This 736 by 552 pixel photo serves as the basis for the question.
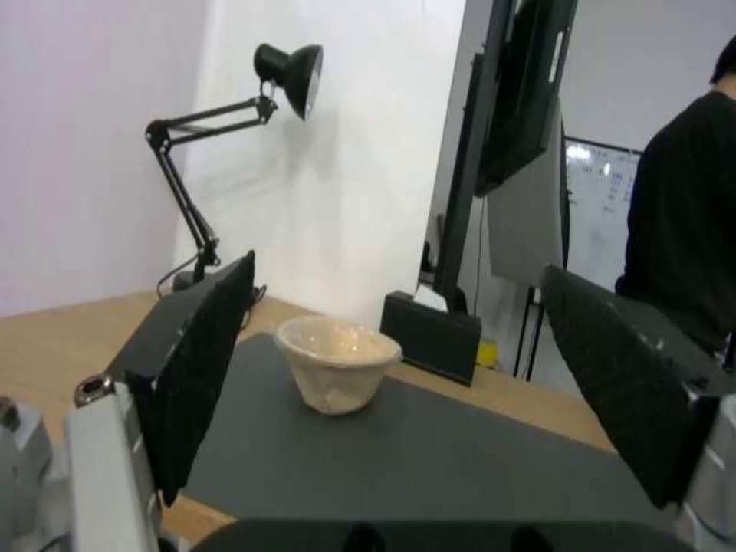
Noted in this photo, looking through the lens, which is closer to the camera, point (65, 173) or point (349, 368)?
point (349, 368)

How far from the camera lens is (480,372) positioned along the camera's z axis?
0.857m

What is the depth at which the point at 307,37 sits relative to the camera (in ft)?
3.173

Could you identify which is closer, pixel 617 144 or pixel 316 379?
pixel 316 379

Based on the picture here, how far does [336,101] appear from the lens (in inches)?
37.76

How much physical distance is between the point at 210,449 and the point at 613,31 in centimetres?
329.1

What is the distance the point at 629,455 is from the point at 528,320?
2.969m

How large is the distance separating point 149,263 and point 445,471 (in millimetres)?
883

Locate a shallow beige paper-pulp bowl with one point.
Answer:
(338,372)

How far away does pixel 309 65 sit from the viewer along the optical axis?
30.51 inches

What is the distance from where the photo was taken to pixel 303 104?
786 millimetres

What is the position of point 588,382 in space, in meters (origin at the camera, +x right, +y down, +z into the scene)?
(0.067, 0.024, 0.111)

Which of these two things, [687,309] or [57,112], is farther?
[687,309]

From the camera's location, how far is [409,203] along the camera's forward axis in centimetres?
93.2

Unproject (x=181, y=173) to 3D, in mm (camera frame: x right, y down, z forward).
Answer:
(-502, -211, 1015)

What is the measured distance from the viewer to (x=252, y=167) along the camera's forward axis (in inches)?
39.56

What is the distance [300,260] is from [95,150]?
1.576 feet

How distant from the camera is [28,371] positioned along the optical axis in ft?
1.339
